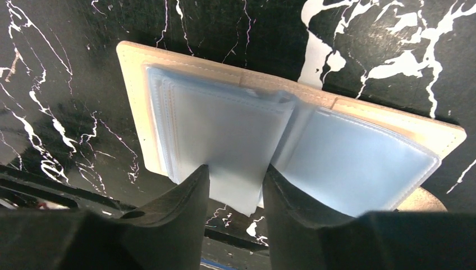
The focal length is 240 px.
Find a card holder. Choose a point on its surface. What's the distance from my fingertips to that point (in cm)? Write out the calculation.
Where the fingertips would meet: pixel (235, 168), depth: about 14.9 cm
Card holder: pixel (232, 127), depth: about 12.2 cm
Ahead = object depth - fingertip depth = 12.2 - 14.9 = -2.7 cm
Right of the fingertips: about -0.1 cm
Down from the fingertips: about -2.4 cm
Distance = sqrt(ahead^2 + right^2 + down^2) = sqrt((-2.7)^2 + (-0.1)^2 + (-2.4)^2) = 3.6 cm
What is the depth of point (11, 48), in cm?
13.8
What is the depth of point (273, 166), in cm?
13.7
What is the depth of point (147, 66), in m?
0.120
